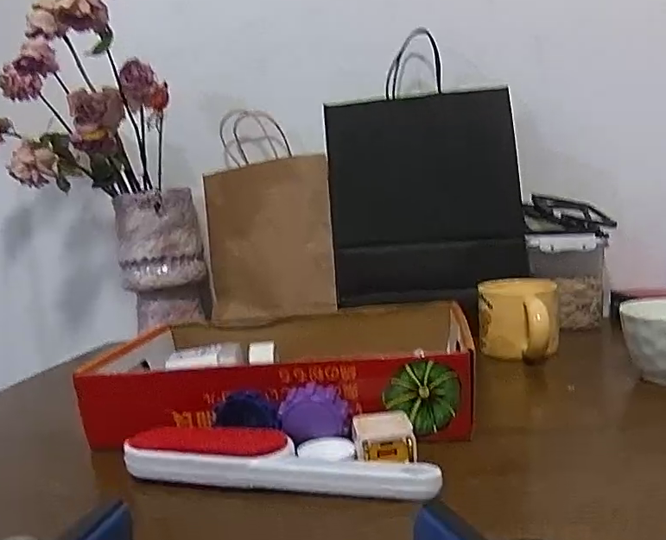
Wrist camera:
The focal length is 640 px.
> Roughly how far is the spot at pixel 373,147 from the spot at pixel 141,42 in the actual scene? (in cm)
Around 46.5 centimeters
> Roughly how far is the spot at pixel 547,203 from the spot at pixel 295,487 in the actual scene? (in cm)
Around 59.9 centimeters
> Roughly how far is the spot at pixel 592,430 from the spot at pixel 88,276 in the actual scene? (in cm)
Around 89.7 centimeters
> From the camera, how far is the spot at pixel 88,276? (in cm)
Around 108.6 centimeters
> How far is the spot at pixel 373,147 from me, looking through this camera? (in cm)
Around 84.2 centimeters
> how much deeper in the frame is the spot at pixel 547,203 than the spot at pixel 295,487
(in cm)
Around 44.9 centimeters
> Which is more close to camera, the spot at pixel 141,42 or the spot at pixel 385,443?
The spot at pixel 385,443
